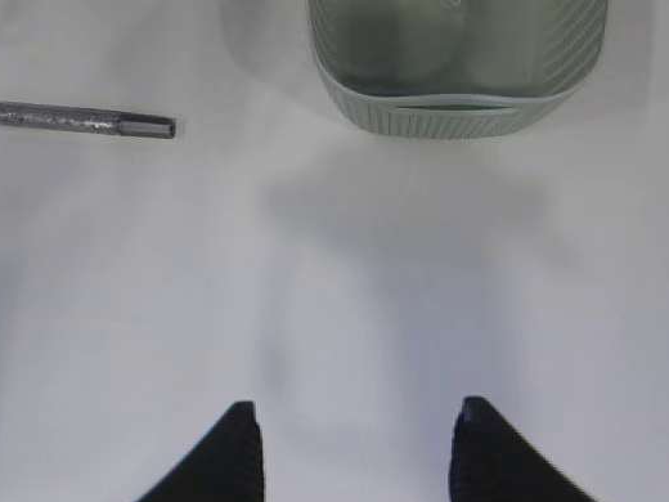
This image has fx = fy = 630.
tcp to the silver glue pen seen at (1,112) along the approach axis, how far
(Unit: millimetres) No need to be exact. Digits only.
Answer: 318
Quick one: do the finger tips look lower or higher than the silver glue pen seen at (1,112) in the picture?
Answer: lower
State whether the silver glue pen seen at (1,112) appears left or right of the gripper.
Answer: left
